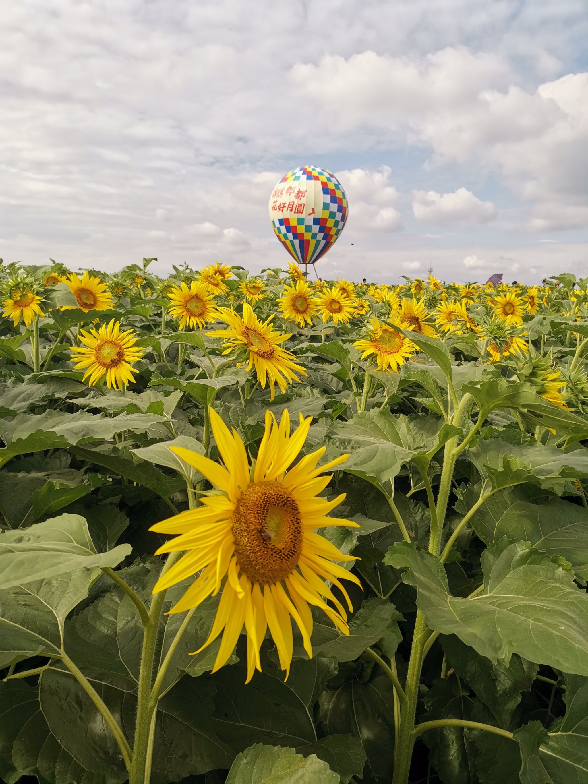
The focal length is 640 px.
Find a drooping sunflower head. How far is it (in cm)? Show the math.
Pixel: (259, 543)
Opposite edges: (259, 669), (266, 413)
Apparent span = √((266 - 259)² + (669 - 413)²) = 256 px
Real span ≈ 24.4 cm
Depth = focal length × real span / apparent span = 640 × 24.4 / 256 = 61.0 cm
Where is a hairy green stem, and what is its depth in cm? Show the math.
Pixel: (100, 709)
Opposite edges: (63, 650), (130, 770)
Apparent span = √((130 - 63)² + (770 - 650)²) = 137 px
Real span ≈ 14.1 cm
Depth = focal length × real span / apparent span = 640 × 14.1 / 137 = 65.9 cm
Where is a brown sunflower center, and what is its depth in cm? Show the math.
Pixel: (266, 532)
Opposite edges: (265, 482), (268, 584)
Apparent span = √((268 - 265)² + (584 - 482)²) = 102 px
Real span ≈ 9.7 cm
Depth = focal length × real span / apparent span = 640 × 9.7 / 102 = 60.9 cm
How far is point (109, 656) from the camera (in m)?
0.723
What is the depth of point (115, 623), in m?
0.752
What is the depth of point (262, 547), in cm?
60.0
